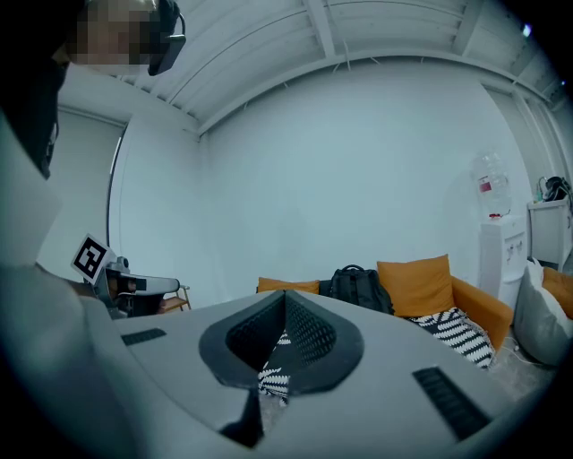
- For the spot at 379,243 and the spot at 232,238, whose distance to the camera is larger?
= spot at 232,238
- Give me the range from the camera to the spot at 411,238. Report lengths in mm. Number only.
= 712
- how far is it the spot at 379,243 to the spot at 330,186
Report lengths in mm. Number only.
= 522
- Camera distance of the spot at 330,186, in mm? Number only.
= 931
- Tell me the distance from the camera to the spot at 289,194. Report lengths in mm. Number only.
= 1040
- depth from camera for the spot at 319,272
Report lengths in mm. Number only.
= 965
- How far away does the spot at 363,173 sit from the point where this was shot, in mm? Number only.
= 841
